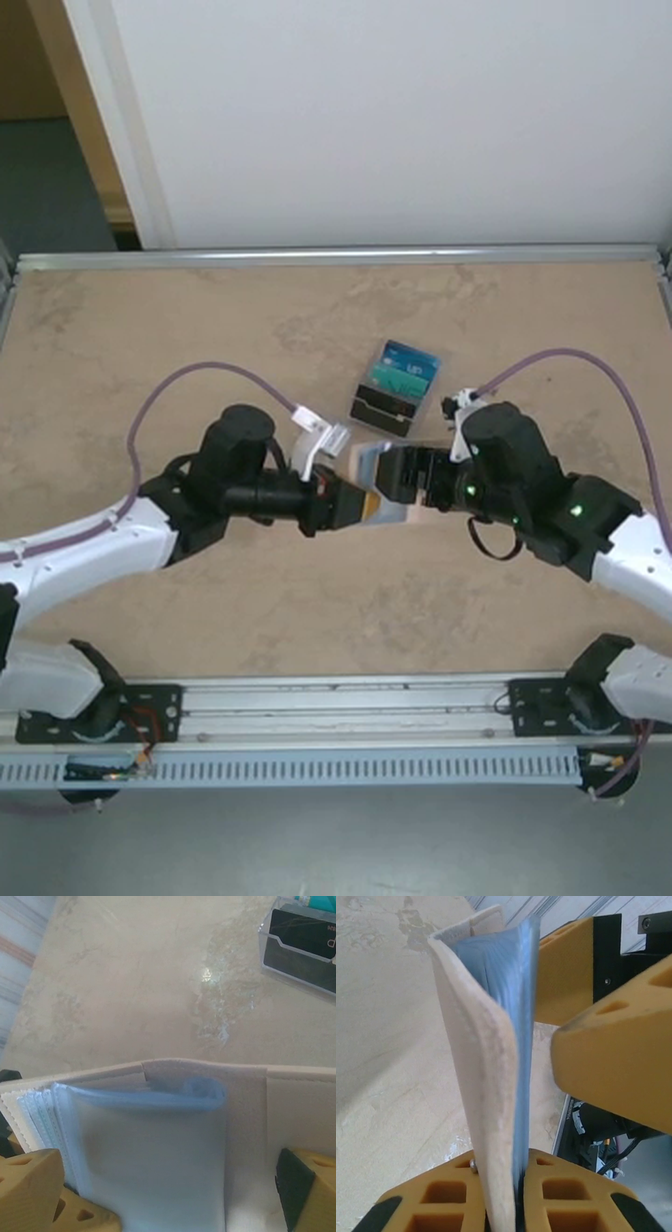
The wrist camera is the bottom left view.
(1) Give me the fingertip distance to the blue inner sleeves seen at [150, 1155].
Solution: About 0.010 m
